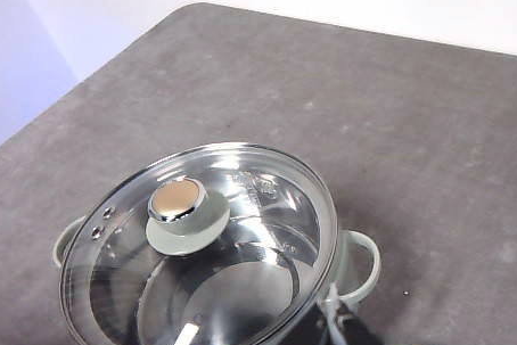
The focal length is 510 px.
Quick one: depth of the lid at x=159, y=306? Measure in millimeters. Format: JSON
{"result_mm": 515}
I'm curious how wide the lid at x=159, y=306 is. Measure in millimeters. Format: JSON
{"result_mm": 236}
